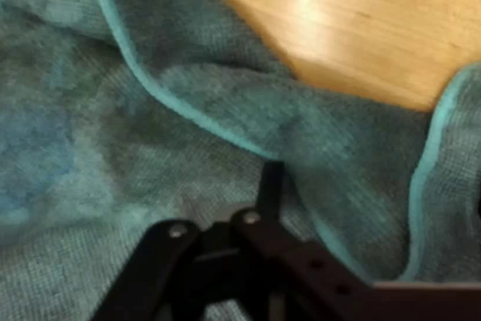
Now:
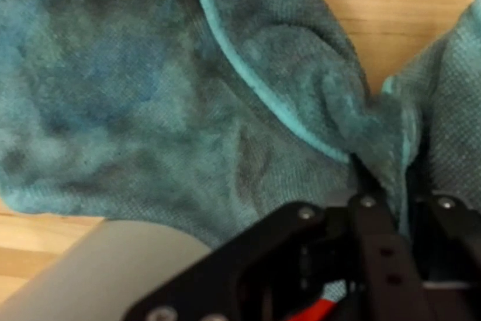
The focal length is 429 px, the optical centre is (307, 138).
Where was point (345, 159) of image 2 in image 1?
moved
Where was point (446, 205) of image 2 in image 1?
on the gripper
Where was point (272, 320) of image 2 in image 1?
on the gripper
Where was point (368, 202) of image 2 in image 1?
on the gripper
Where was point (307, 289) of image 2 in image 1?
on the gripper
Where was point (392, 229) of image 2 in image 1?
on the gripper
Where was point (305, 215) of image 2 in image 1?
on the gripper
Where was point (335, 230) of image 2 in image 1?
on the gripper
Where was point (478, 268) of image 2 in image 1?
on the gripper
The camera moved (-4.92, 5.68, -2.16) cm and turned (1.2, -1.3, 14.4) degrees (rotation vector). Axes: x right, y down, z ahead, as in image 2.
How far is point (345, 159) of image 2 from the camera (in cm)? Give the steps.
In image 1: it moved, so can't triangulate
Depth ≈ 16.5 cm
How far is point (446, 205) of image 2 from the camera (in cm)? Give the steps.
In image 1: it moves with the camera, so can't triangulate
Depth ≈ 12.5 cm
